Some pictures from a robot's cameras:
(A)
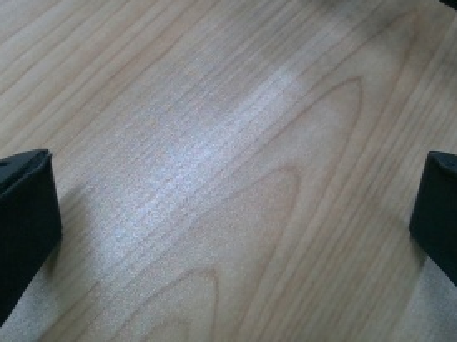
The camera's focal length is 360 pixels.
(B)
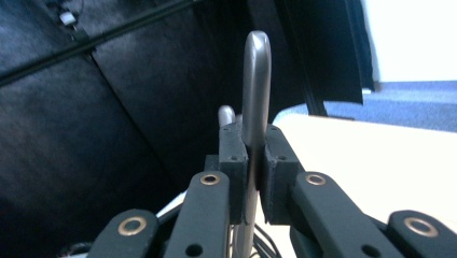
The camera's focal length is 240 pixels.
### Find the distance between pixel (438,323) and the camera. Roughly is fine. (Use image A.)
roughly 12 centimeters

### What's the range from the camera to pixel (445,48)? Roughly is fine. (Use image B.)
roughly 134 centimeters

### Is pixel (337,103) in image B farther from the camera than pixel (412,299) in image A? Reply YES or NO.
YES

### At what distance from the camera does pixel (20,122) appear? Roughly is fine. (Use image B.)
roughly 90 centimeters

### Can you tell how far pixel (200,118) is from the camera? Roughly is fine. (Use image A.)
roughly 14 centimeters

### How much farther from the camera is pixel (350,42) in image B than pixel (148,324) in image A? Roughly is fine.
108 centimeters

